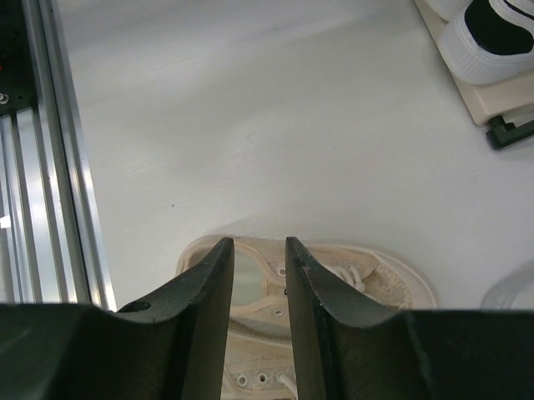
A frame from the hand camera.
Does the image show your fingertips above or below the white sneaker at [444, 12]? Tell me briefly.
The fingertips appear below the white sneaker at [444, 12] in the image.
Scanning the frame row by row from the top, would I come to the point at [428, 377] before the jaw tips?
No.
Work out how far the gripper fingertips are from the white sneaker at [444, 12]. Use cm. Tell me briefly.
Looks like 35.7 centimeters.
